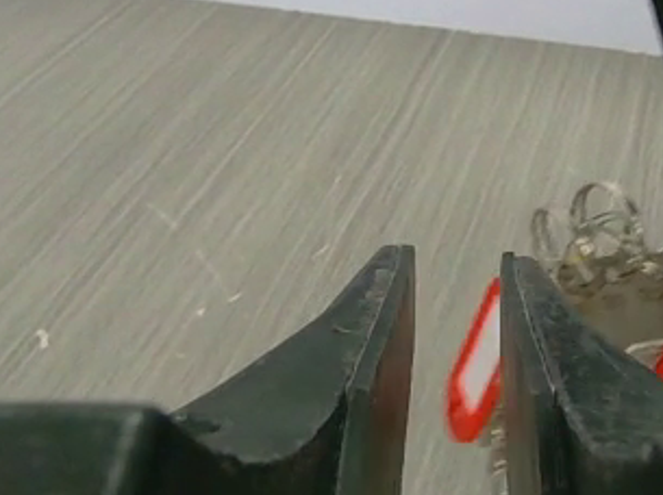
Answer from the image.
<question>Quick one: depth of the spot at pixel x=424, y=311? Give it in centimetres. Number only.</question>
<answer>40.6</answer>
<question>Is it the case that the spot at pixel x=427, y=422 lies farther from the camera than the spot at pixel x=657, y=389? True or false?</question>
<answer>true</answer>
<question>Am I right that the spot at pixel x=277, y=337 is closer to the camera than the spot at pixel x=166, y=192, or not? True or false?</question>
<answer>true</answer>
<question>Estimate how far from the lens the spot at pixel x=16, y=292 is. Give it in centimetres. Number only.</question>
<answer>45.3</answer>
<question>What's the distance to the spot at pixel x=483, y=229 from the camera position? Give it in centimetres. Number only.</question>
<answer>44.3</answer>
